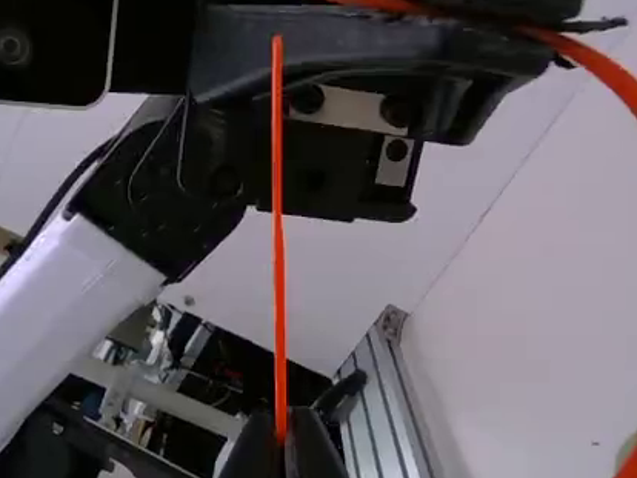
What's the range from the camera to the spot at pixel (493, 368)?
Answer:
68.6 centimetres from the camera.
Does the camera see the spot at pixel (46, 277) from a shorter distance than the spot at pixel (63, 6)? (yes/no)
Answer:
No.
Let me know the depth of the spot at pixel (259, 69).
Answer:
It's roughly 10.3 centimetres from the lens.
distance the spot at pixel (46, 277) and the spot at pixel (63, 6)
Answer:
I'd say 16.5 centimetres.
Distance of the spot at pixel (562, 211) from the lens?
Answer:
Around 70.3 centimetres.
